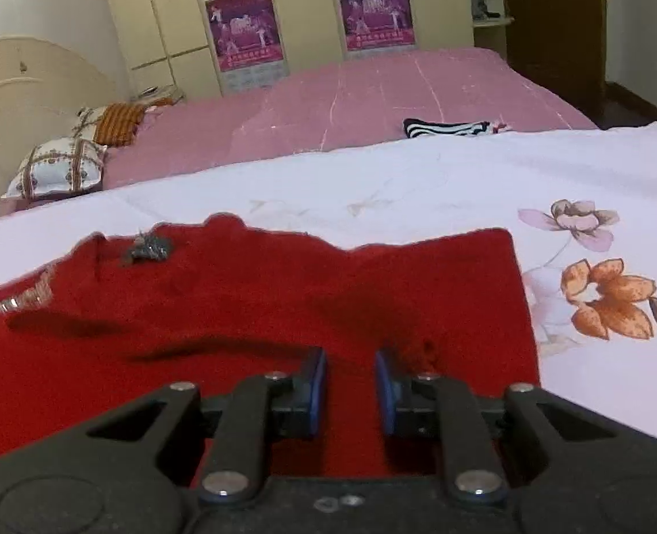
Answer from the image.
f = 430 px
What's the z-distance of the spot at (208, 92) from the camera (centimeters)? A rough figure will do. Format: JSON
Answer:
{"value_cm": 236}
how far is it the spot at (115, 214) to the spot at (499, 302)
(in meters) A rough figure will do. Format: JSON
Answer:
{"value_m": 0.34}
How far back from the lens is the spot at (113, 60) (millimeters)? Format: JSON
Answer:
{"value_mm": 2073}
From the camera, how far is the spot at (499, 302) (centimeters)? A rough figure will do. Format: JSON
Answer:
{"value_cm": 14}
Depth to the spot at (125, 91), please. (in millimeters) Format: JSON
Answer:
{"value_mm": 2213}
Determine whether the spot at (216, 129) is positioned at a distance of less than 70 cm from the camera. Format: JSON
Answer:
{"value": false}
